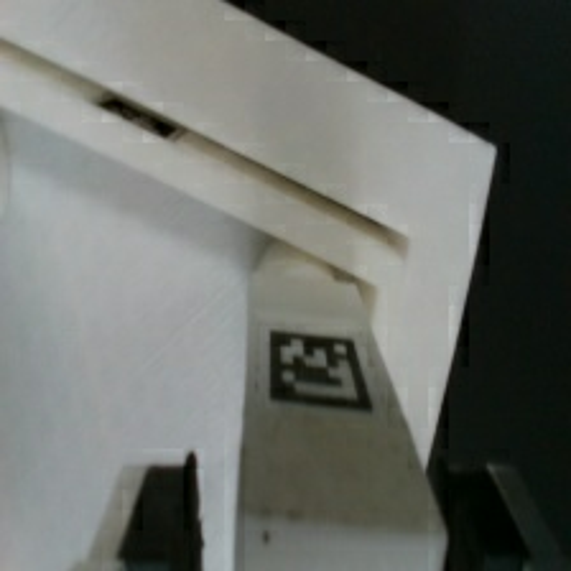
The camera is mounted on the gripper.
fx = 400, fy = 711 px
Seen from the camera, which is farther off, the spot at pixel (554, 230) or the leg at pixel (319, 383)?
spot at pixel (554, 230)
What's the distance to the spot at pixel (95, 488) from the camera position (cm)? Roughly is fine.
16
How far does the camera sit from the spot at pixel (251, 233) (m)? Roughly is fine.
0.14
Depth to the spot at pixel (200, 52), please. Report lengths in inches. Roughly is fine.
4
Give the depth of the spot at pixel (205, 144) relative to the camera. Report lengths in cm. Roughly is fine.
11
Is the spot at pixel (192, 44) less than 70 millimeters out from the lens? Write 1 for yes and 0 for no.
0
